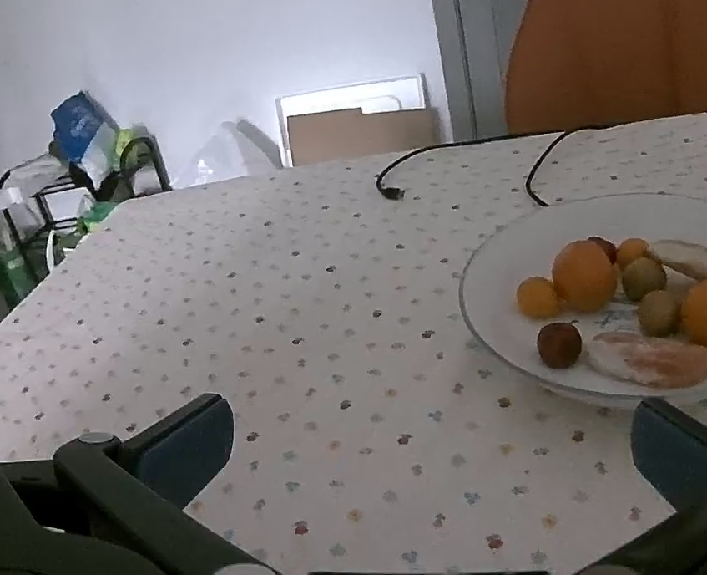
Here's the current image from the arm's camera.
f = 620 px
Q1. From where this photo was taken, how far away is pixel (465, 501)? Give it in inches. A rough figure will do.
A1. Depth: 11 in.

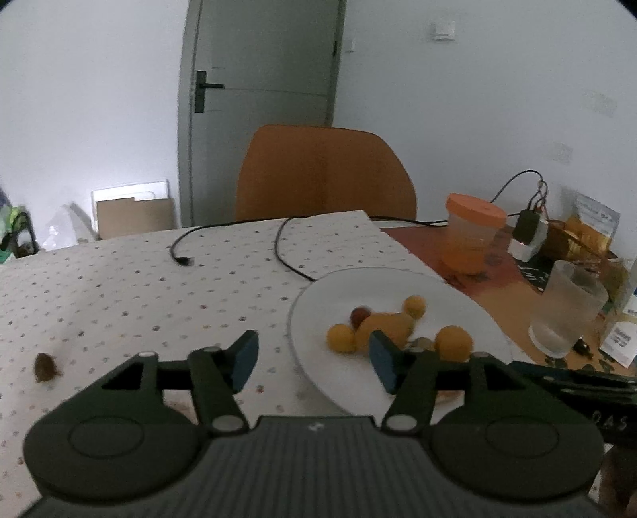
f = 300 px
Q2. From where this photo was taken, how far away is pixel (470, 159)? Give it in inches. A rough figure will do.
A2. Depth: 33 in.

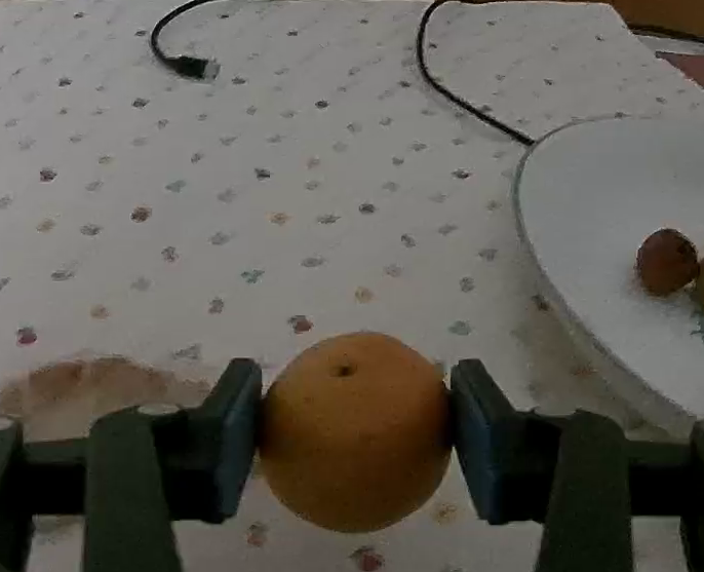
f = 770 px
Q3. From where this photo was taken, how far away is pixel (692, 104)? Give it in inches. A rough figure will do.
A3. Depth: 17 in.

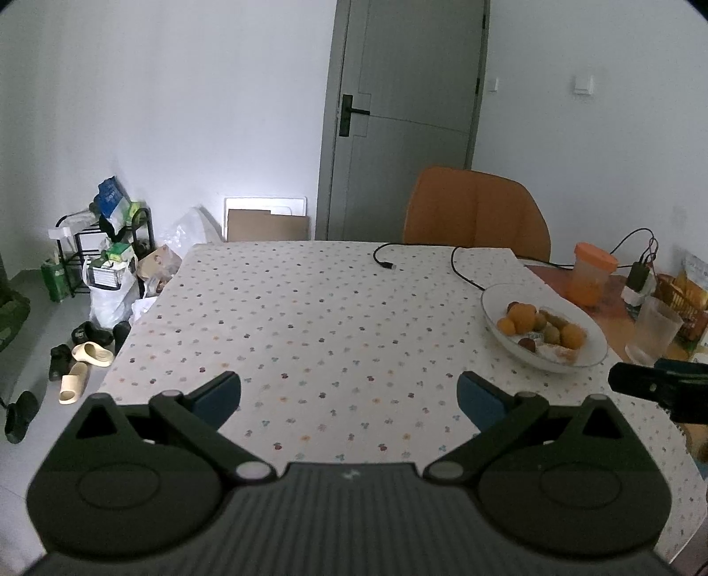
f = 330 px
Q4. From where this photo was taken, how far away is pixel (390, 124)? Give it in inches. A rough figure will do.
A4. Depth: 62 in.

